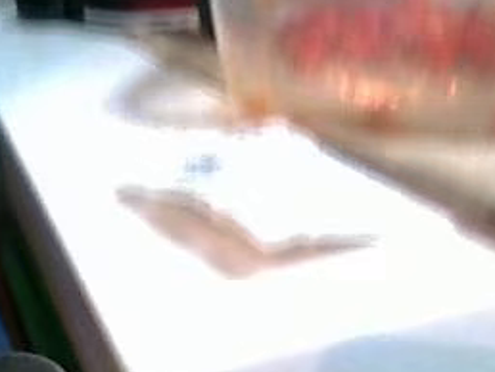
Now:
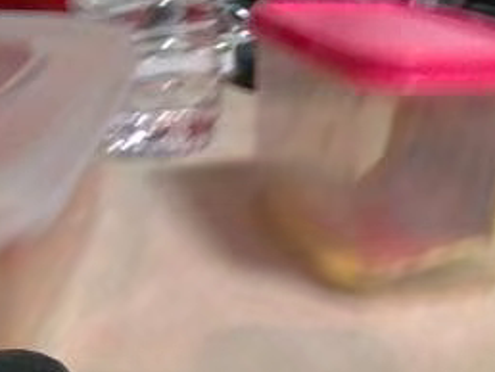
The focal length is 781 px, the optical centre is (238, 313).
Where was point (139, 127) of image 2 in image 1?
out of view
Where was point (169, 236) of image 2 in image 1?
out of view
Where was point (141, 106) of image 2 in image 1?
out of view
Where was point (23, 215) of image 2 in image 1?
out of view
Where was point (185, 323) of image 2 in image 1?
out of view
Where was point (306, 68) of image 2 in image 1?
out of view
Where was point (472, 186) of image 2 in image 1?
out of view
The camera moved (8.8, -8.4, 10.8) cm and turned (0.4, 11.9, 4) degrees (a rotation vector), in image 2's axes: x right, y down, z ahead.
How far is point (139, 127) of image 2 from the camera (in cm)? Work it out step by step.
In image 1: out of view, so can't triangulate
Depth by eye ≈ 30.8 cm
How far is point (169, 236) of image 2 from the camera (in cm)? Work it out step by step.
In image 1: out of view, so can't triangulate
Depth by eye ≈ 24.3 cm
